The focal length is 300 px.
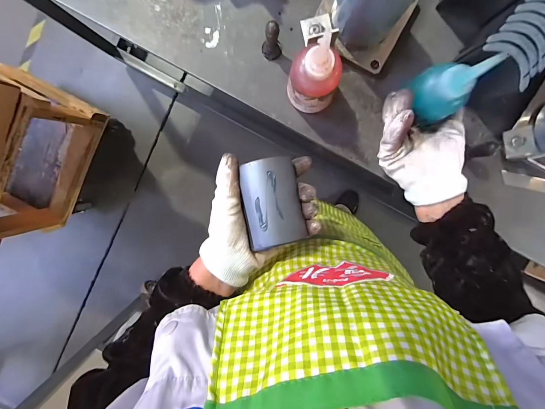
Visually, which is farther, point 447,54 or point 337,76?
point 447,54

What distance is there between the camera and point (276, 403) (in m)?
0.179

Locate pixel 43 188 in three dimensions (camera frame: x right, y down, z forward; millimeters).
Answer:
(-946, -68, 1227)

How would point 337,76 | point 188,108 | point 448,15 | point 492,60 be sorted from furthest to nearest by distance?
point 188,108 > point 448,15 > point 337,76 > point 492,60

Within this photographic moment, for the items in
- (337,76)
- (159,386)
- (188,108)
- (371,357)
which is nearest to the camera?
(371,357)

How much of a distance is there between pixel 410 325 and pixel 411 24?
383mm

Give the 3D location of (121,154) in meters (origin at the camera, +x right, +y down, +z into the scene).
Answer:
(-0.648, -0.215, 1.273)

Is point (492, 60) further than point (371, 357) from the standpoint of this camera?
Yes

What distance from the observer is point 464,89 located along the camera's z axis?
28.5cm

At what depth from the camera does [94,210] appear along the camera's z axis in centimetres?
130.9

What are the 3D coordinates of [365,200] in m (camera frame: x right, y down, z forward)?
(0.378, -0.015, 1.206)

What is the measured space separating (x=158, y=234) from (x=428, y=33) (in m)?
1.263

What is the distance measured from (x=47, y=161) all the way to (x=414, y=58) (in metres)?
1.340

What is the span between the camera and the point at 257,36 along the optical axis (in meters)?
0.407

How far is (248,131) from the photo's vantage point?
4.092 feet

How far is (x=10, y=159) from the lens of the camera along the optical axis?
840 millimetres

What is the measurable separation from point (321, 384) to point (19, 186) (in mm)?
1462

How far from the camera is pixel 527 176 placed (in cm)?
41.1

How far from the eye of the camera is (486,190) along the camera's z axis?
414 mm

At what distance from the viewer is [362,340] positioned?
0.204 metres

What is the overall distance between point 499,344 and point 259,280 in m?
0.233

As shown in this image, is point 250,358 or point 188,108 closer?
point 250,358

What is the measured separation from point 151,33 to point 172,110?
880mm
